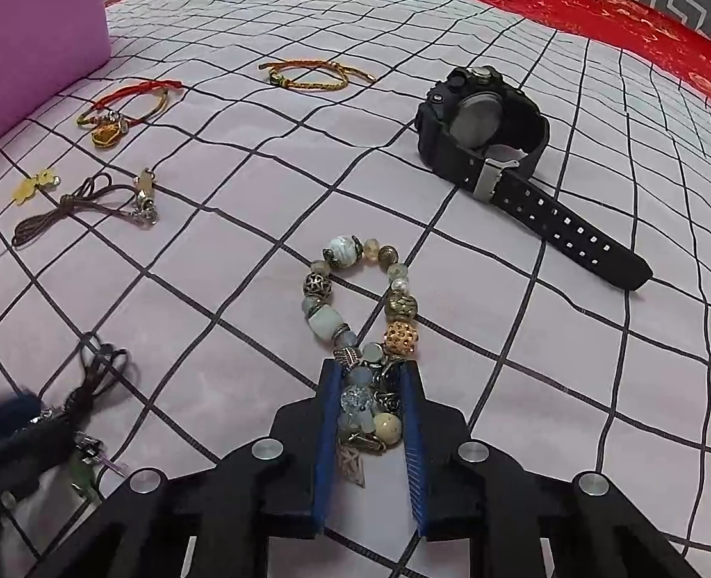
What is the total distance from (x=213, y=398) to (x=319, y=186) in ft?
0.334

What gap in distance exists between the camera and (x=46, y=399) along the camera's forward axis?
109 millimetres

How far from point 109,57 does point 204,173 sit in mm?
278

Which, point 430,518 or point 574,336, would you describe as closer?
point 430,518

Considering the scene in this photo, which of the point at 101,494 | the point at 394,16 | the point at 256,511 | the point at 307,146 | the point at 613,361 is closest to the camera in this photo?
the point at 256,511

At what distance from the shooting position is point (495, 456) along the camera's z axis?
75mm

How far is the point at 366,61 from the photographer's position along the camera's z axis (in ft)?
0.879

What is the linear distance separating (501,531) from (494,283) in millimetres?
102

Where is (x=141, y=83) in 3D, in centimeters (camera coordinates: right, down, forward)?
(-16.0, -15.1, 23.1)

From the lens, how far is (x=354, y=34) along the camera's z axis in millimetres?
305

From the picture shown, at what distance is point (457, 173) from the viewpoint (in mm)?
171

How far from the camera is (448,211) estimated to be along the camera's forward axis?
0.164 metres

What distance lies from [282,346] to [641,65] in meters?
0.554

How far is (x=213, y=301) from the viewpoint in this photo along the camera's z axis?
0.449ft

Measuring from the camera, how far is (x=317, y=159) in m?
0.183

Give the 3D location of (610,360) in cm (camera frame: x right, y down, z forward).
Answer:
(9.6, 2.7, 12.4)

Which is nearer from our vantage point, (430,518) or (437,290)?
(430,518)
